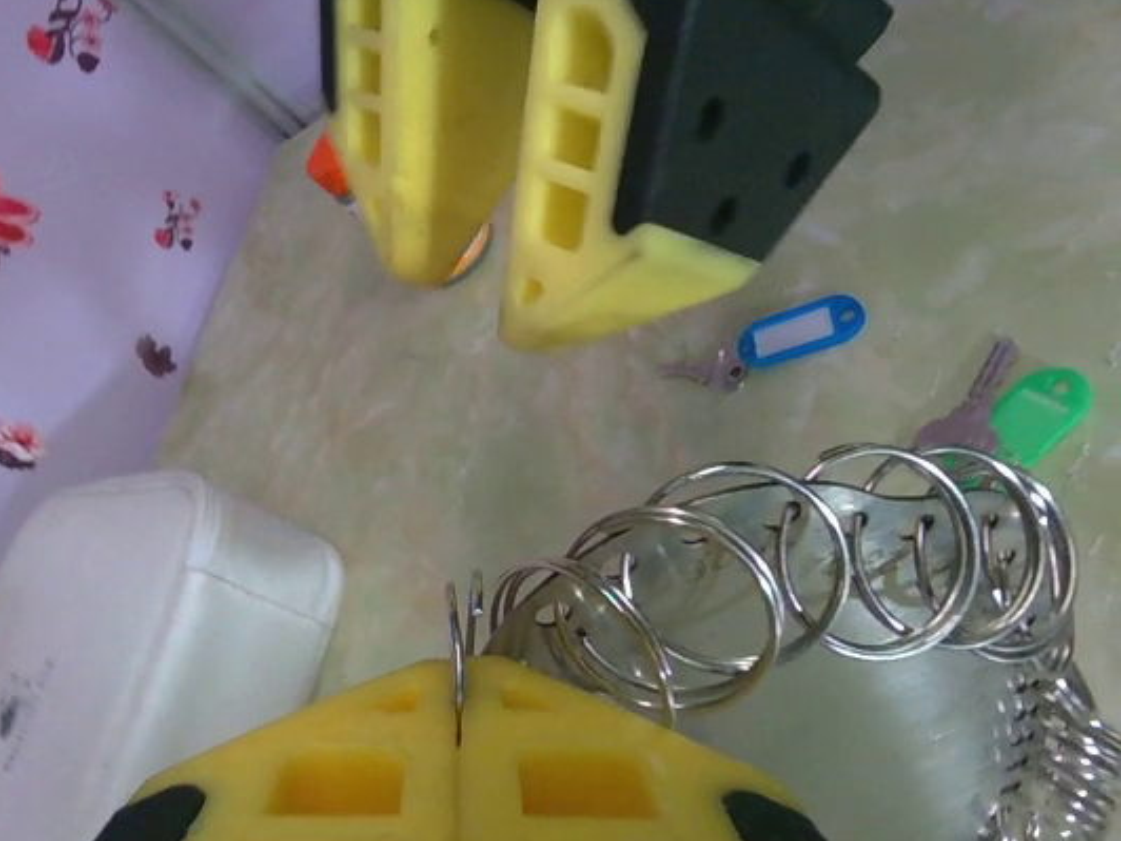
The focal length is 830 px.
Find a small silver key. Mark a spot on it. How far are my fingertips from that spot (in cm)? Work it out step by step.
Where the fingertips would meet: pixel (458, 650), depth ≈ 9.5 cm
Small silver key: pixel (723, 372), depth ≈ 33.9 cm
Forward = object depth − fingertip depth = 33.9 − 9.5 = 24.4 cm
Right of the fingertips ≈ 11.2 cm
Down from the fingertips ≈ -3.8 cm
Straight-line distance = √(forward² + right² + down²) = √(24.4² + 11.2² + (-3.8)²) = 27.1 cm
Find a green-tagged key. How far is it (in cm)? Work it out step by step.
Location: (1050, 401)
Edge pixels: (1013, 388), (1063, 437)
Apparent size = √((1063 − 1013)² + (437 − 388)²) = 70 px
Physical size ≈ 2.0 cm
Distance = focal length × physical size ÷ apparent size = 830 × 2.0 ÷ 70 = 23.7 cm
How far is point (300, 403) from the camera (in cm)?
56.6
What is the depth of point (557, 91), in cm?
11.8
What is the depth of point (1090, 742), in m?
0.193
